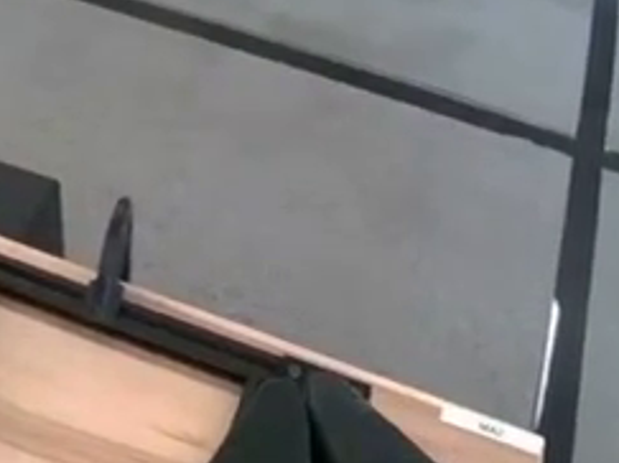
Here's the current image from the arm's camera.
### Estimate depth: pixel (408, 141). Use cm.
199 centimetres or so.

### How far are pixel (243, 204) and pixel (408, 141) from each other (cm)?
I'd say 46 centimetres.

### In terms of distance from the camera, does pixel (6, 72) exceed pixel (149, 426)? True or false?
true

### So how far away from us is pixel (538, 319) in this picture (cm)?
The camera is 172 centimetres from pixel (538, 319).

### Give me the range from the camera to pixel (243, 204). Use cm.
The camera is 176 centimetres from pixel (243, 204).

